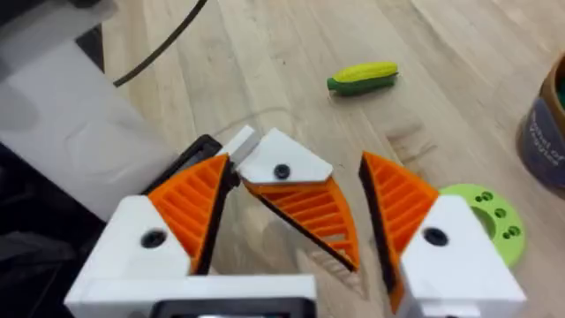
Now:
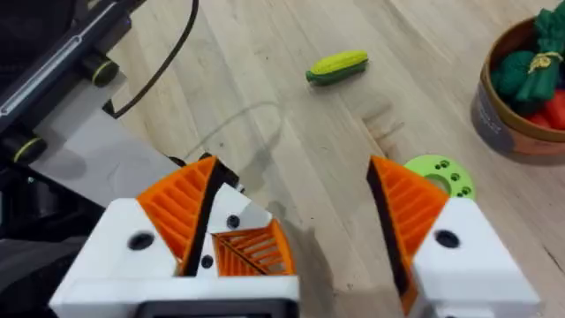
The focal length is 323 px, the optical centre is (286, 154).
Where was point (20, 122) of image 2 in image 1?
out of view
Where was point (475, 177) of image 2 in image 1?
[524, 217]
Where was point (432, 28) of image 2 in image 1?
[470, 49]
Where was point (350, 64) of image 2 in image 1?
[378, 75]
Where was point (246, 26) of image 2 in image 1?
[265, 29]
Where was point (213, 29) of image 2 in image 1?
[228, 29]
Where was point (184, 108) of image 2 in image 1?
[184, 106]
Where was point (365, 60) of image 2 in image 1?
[395, 73]
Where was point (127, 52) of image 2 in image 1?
[132, 43]
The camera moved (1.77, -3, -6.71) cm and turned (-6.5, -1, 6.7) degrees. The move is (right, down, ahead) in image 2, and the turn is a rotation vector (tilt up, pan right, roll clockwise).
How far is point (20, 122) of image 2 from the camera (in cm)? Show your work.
In image 1: out of view, so can't triangulate
Estimated depth ~ 19.2 cm
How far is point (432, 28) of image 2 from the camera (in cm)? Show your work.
In image 1: (470, 49)
Lens distortion: small
Without the rotation = (470, 49) rotated by (6.5, 1, -6.7) degrees = (470, -17)
Parallax in y = -17 - 28 = -45 px
Pixels from centre = -17 - 154 = -171 px
Depth = (focal length * move down - pixels from centre * move ahead) / parallax = (323 * (-3) - (-171) * (-6.71)) / (-45) = (-969 - 1147.41) / (-45) = -2116.41 / (-45) = 47.0 cm
